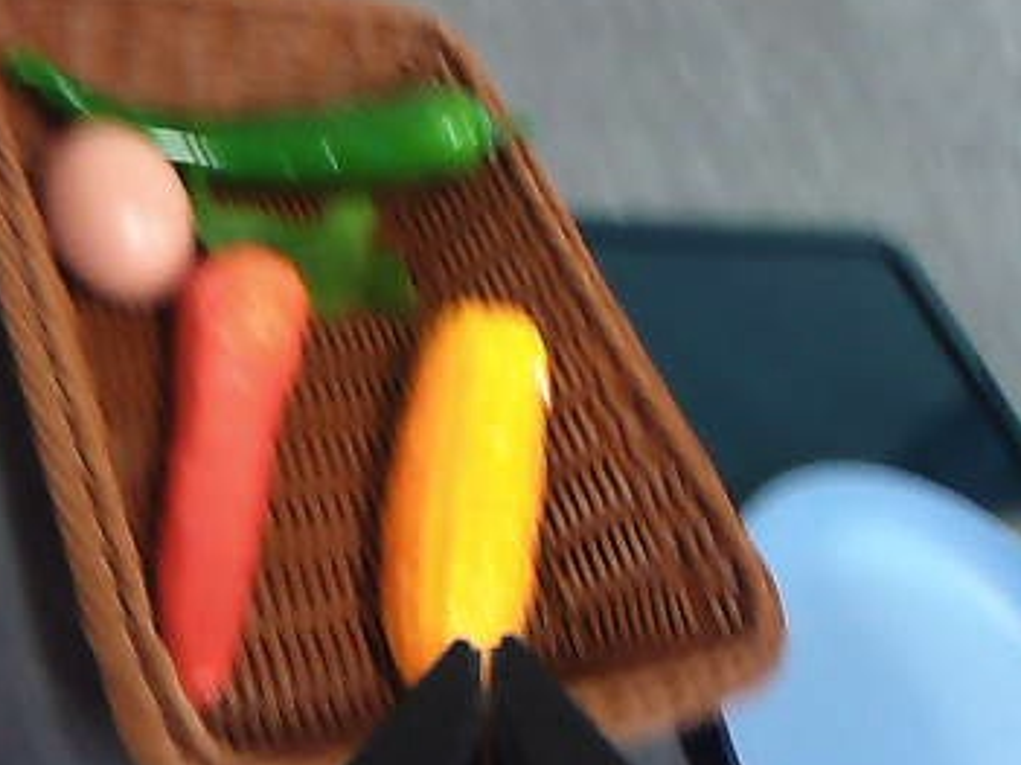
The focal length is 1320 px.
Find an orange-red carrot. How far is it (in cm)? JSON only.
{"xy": [225, 449], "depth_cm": 36.6}
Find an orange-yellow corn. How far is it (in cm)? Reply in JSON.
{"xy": [466, 487], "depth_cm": 37.8}
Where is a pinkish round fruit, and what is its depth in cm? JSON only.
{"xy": [117, 210], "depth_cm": 39.3}
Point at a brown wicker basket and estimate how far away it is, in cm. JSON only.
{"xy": [655, 527], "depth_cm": 41.0}
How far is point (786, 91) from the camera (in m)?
0.73
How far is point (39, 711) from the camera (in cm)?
34.3
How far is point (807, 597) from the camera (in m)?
0.48
